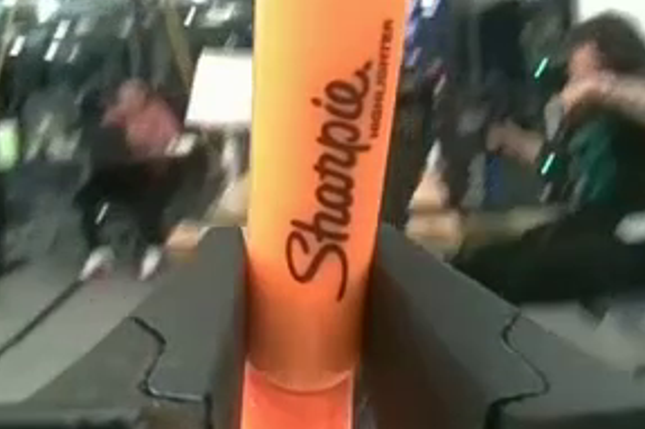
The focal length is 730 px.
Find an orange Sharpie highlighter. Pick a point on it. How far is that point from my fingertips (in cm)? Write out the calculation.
Where the fingertips would meet: pixel (305, 262), depth ≈ 11.0 cm
Orange Sharpie highlighter: pixel (344, 61), depth ≈ 7.9 cm
Ahead = object depth − fingertip depth = 7.9 − 11.0 = -3.1 cm
Right of the fingertips ≈ 0.1 cm
Down from the fingertips ≈ -2.7 cm
Distance = √(ahead² + right² + down²) = √((-3.1)² + 0.1² + (-2.7)²) = 4.1 cm
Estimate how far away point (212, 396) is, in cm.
6.6
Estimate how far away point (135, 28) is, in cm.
456.1
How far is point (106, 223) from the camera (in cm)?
428.6
